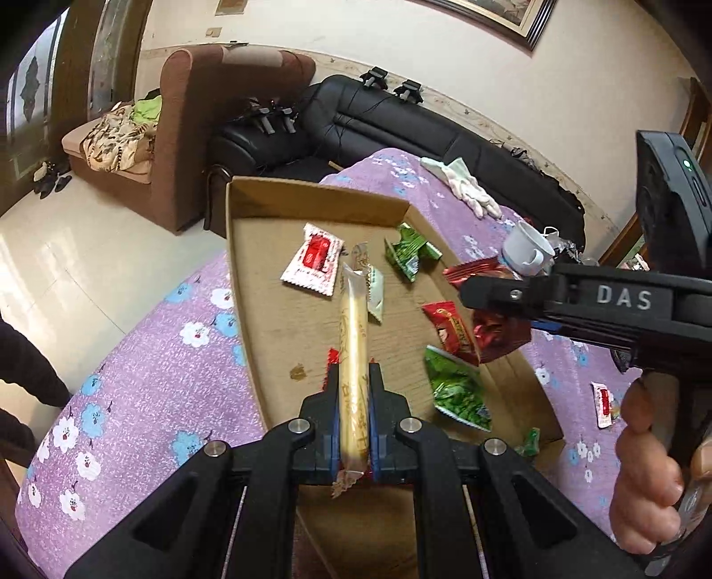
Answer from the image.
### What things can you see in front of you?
Cardboard box, wrapped snacks, mug, gloves, purple flowered cloth, sofa, armchair

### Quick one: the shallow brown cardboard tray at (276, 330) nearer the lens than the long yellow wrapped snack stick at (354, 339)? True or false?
False.

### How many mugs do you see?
I see one mug.

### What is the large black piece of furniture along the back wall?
A black sofa

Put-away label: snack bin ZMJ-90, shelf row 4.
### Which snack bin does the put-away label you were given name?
The label names snack bin ZMJ-90.

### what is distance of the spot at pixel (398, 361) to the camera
That's 19.5 cm.

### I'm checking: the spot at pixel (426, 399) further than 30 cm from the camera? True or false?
False.

